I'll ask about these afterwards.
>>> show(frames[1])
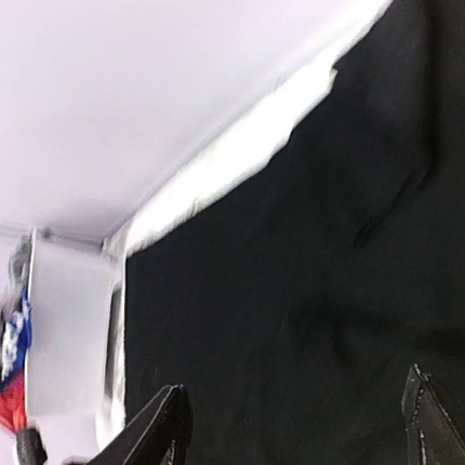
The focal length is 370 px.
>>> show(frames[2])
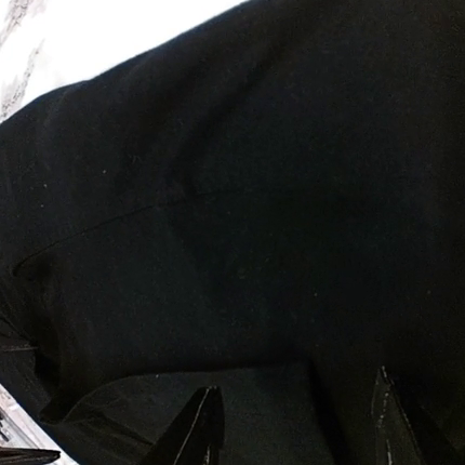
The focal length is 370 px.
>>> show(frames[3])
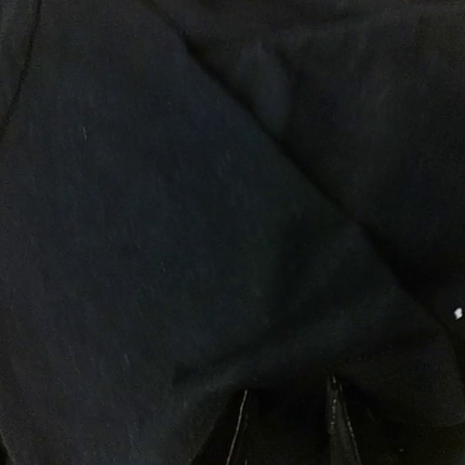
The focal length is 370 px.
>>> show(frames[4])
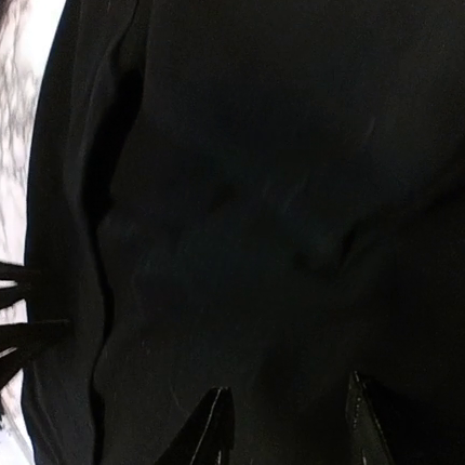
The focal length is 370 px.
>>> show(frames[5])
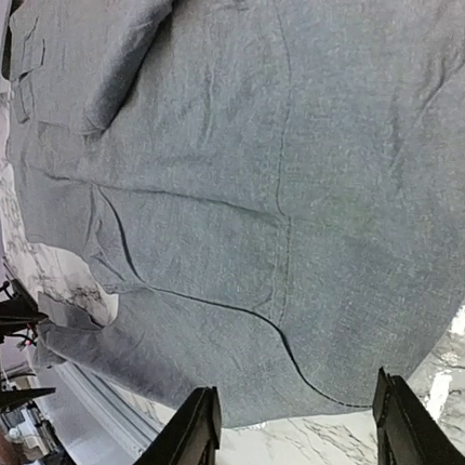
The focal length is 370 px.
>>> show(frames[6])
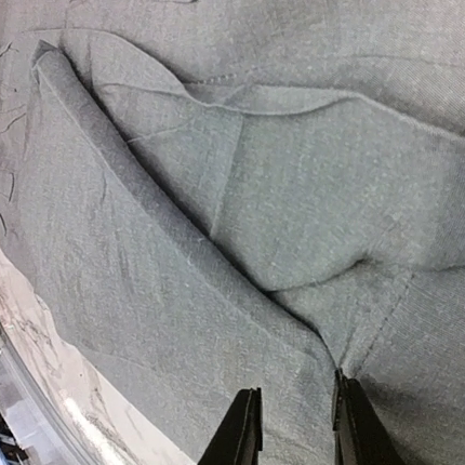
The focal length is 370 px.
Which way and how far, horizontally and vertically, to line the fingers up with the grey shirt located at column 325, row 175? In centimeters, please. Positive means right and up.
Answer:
1.0, 5.4
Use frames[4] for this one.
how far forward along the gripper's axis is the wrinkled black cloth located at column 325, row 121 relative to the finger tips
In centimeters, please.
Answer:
4.8
